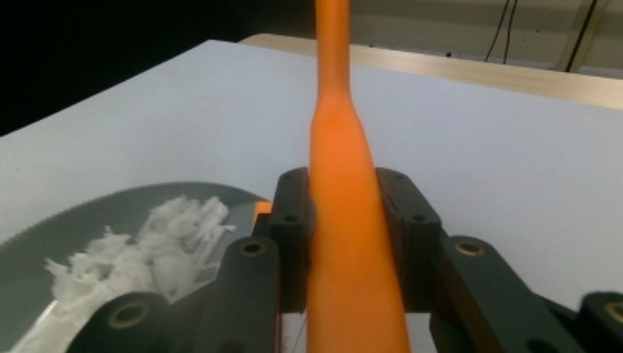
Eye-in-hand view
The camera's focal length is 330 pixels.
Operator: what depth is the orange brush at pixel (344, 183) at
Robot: 0.103 m from the camera.
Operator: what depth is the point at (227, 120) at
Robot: 0.328 m from the camera.
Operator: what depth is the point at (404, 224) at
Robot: 0.078 m from the camera.
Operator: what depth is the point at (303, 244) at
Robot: 0.079 m from the camera.
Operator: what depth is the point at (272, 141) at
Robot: 0.289 m from the camera.
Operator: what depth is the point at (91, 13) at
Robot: 0.544 m from the camera.
